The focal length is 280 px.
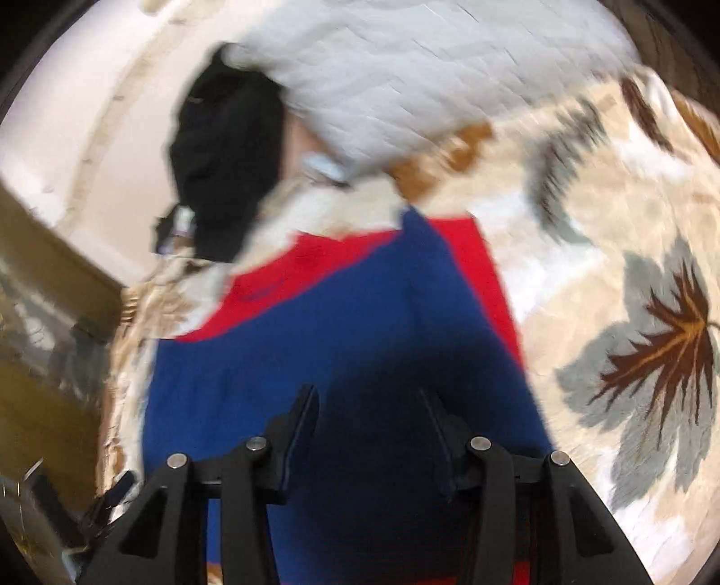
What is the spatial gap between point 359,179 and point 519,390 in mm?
259

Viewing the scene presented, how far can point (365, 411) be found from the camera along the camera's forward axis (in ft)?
0.46

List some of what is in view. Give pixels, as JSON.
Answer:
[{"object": "pillow", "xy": [427, 67]}]

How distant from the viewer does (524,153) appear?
181 millimetres

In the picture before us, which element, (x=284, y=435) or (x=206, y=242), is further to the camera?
(x=206, y=242)

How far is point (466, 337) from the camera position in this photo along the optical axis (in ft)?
0.43

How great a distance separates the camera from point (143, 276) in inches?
38.57

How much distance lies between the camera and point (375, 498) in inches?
4.53

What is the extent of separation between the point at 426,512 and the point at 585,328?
0.414 ft

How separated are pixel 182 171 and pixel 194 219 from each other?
0.10m

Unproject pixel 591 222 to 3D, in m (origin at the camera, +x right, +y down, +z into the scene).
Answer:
(0.157, -0.065, 0.135)

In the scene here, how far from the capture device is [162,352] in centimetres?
28.6

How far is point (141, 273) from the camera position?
970 millimetres

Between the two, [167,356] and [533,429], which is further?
[167,356]

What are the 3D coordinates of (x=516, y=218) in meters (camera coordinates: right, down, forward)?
(0.109, -0.071, 0.169)

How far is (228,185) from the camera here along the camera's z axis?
1.206 feet

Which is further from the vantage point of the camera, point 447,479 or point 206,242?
point 206,242

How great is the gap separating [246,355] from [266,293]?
75 mm
